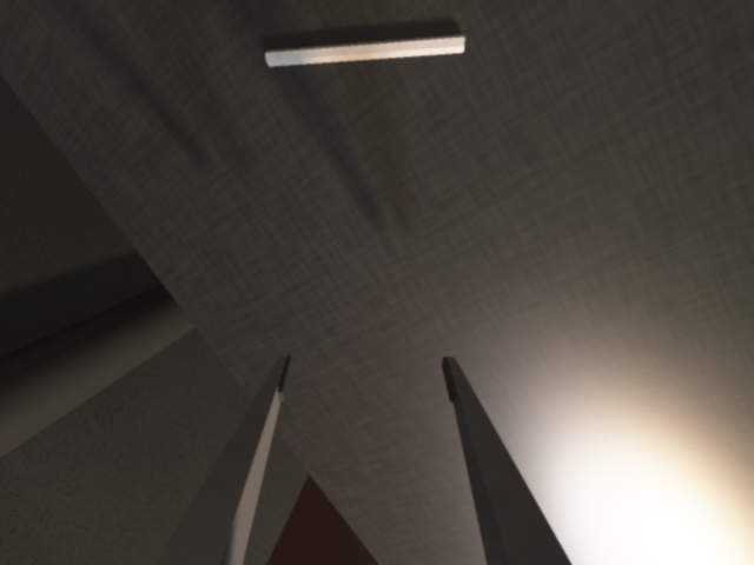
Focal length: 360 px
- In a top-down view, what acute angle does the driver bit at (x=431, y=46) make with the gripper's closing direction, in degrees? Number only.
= 2
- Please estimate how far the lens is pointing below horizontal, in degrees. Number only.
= 66
